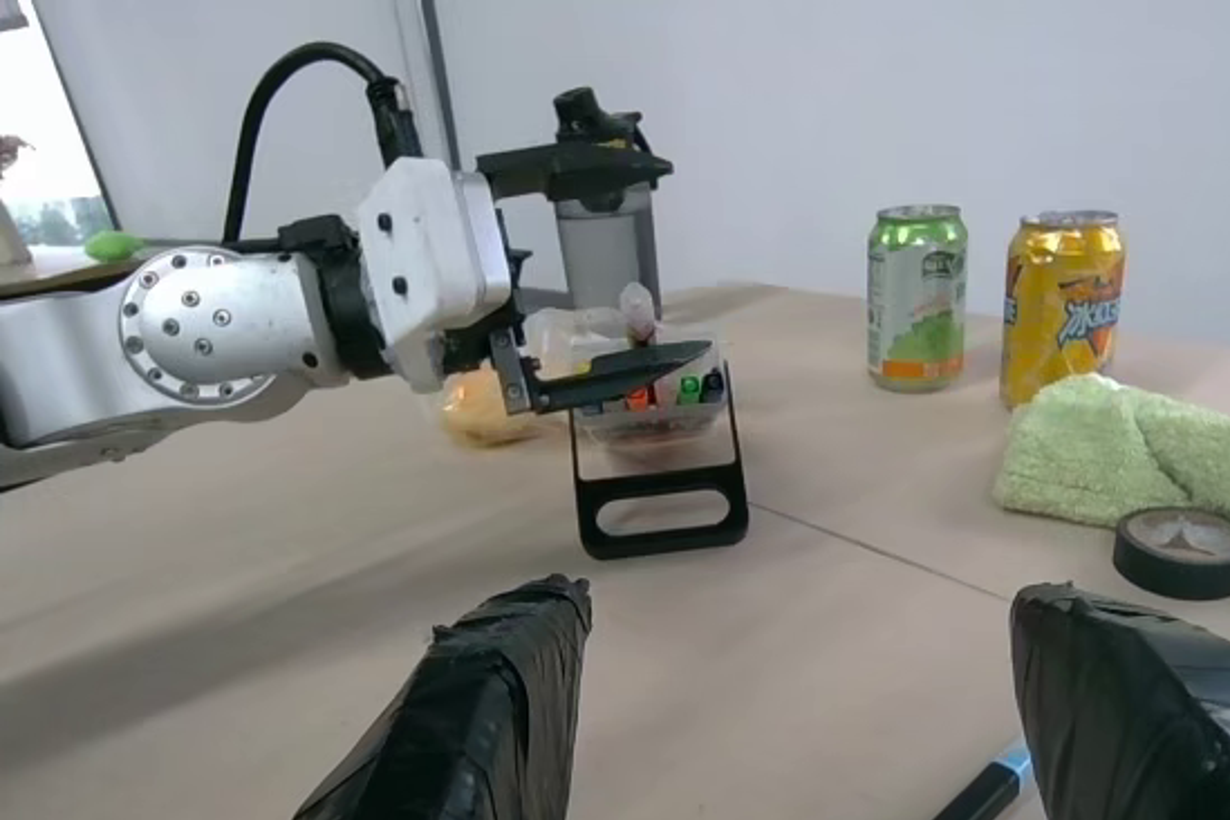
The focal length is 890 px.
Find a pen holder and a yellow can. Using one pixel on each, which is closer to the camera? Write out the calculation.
Pen holder: pixel (675, 446), depth ≈ 40.1 cm
Yellow can: pixel (1067, 256), depth ≈ 44.3 cm
Comparison: 40.1 < 44.3
Answer: pen holder
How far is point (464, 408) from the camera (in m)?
0.52
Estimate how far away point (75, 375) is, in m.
0.28
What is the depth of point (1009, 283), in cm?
47.1
